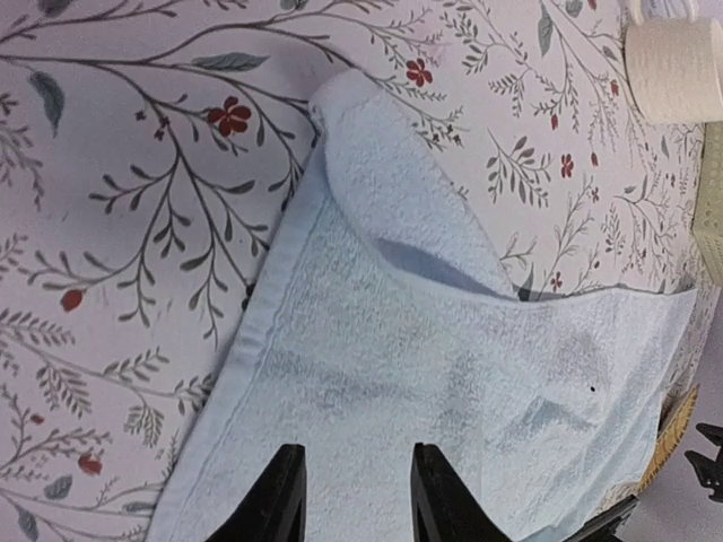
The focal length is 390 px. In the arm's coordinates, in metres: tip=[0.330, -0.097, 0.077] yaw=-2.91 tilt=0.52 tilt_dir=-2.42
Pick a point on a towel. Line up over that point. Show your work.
Towel: at (385, 339)
Where the gripper would land: (277, 352)
Gap right in the picture ≈ 0.054 m
Gap up in the picture ≈ -0.003 m
Picture right, in the arm's axes = (cos(yaw), sin(yaw)) = (cos(-2.91), sin(-2.91)) = (-0.973, -0.230)
Picture up, in the arm's axes = (-sin(yaw), cos(yaw)) = (0.230, -0.973)
Move = gap right · picture right + gap up · picture up = 0.054 · (-0.973, -0.230) + (-0.003) · (0.230, -0.973) = (-0.053, -0.010) m
Target = tip + move = (0.330, -0.097) + (-0.053, -0.010) = (0.277, -0.107) m
Distance to move = √((-0.053)² + (-0.010)²) = 0.054 m
Lined up to begin with (within 0.02 m)? 0.054 ≥ 0.02, so no
